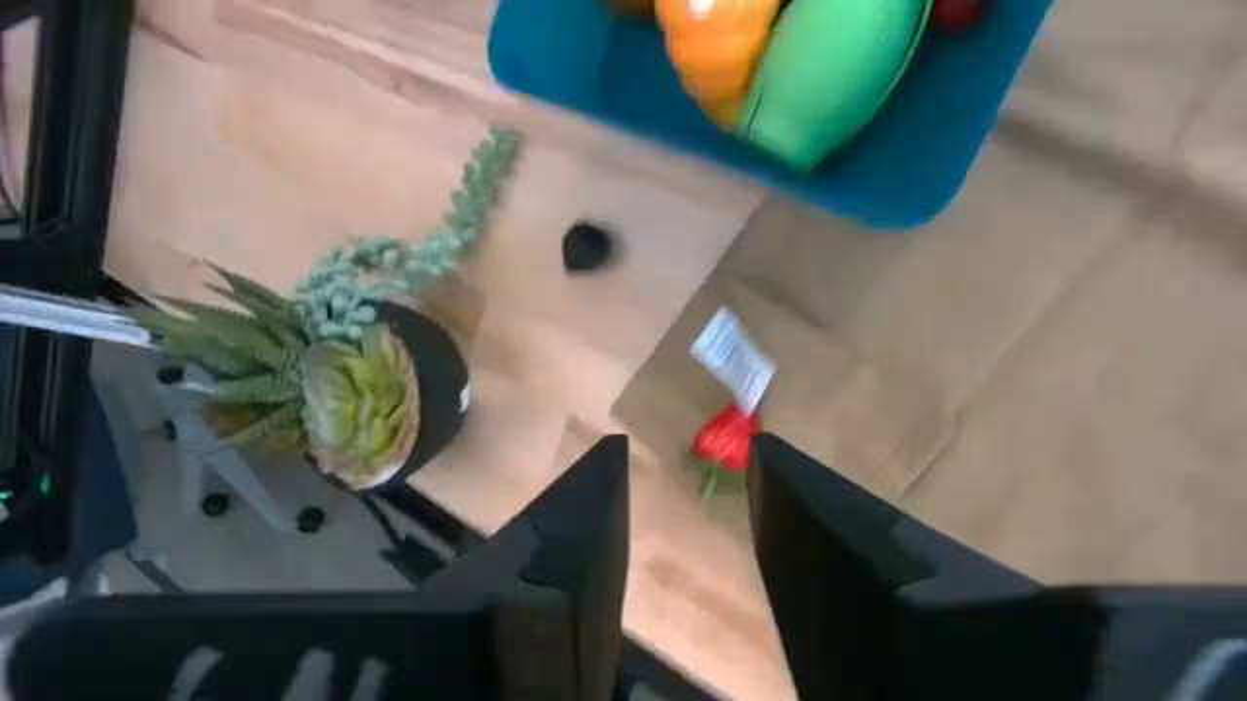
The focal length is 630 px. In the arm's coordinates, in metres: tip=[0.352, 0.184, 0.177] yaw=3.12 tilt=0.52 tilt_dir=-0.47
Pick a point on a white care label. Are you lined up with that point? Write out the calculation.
White care label: pixel (737, 363)
Going straight down, the gripper lands at: (855, 344)
Error right in the image ≈ -0.050 m
Error up in the image ≈ -0.011 m
Image right, in the arm's axes = (cos(yaw), sin(yaw)) = (cos(3.12), sin(3.12)) = (-1.000, 0.022)
Image up, in the arm's axes = (-sin(yaw), cos(yaw)) = (-0.022, -1.000)
Move = error right · image right + error up · image up = -0.050 · (-1.000, 0.022) + (-0.011) · (-0.022, -1.000) = (0.050, 0.010) m
Target = tip + move = (0.352, 0.184) + (0.050, 0.010) = (0.402, 0.194) m
Distance to move = √(0.050² + 0.010²) = 0.051 m
Lined up (within 0.02 m)? 0.051 ≥ 0.02, so no
